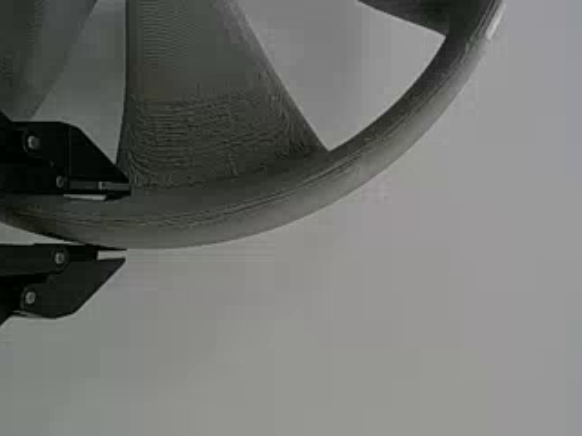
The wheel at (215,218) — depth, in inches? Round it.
5 inches

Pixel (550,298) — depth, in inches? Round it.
9 inches

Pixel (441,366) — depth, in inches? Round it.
8 inches

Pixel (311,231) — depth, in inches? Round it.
9 inches

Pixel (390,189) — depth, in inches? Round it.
9 inches

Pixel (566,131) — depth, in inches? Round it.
9 inches

